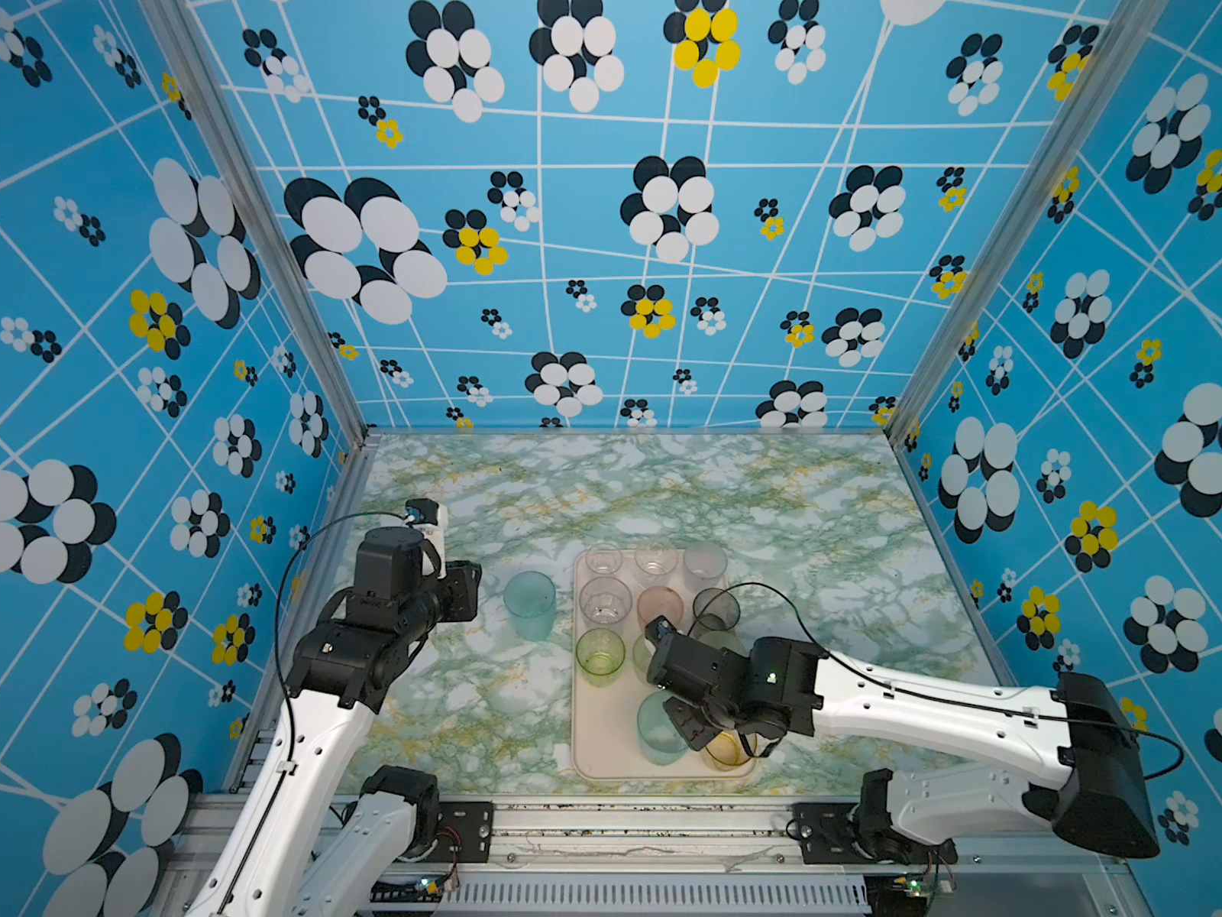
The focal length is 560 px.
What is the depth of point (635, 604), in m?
0.877
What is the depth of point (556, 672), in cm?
89.9
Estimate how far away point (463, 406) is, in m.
1.230
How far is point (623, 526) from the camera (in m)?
1.080
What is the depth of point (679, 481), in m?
1.147
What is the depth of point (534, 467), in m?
1.170
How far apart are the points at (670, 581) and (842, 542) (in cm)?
34.1
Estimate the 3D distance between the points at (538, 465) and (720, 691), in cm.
70.6
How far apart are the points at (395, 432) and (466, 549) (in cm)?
36.6
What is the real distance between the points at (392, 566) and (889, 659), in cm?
79.7
